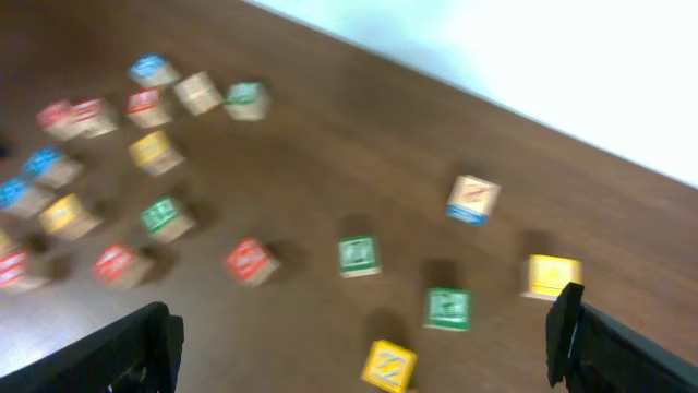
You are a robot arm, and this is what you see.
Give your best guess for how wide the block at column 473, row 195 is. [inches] The physical width of the block at column 473, row 195 comes out to 1.5in.
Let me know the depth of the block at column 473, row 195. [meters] The z-distance from the camera to the block at column 473, row 195 is 0.314m.
